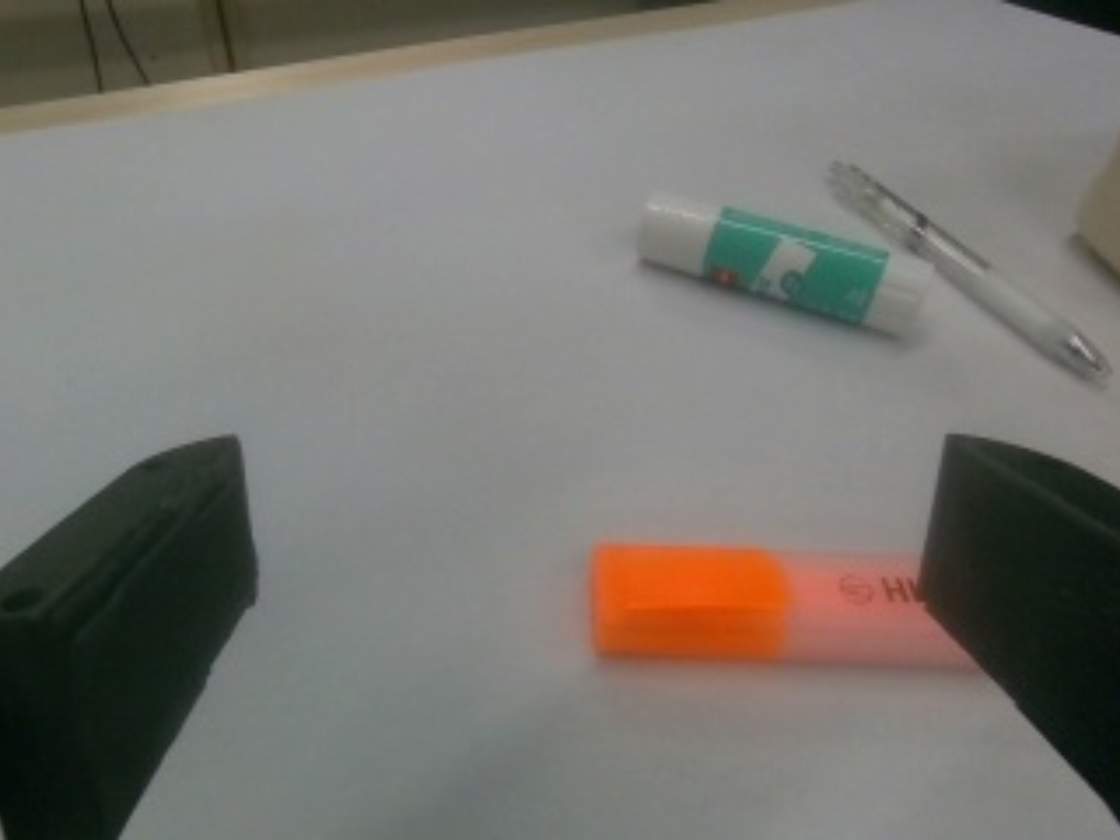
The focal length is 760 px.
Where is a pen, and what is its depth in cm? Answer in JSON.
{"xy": [1044, 327], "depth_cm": 25.2}
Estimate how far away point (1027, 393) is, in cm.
23.9
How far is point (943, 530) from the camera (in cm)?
9.3
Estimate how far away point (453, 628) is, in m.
0.17
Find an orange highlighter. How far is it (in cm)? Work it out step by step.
Position in the image: (694, 603)
Opposite edges: (782, 658), (785, 553)
Size in the image = √((785 − 782)² + (658 − 553)²) = 105 px
True size ≈ 2.3 cm
Depth = focal length × true size ÷ size in the image = 760 × 2.3 ÷ 105 = 16.6 cm
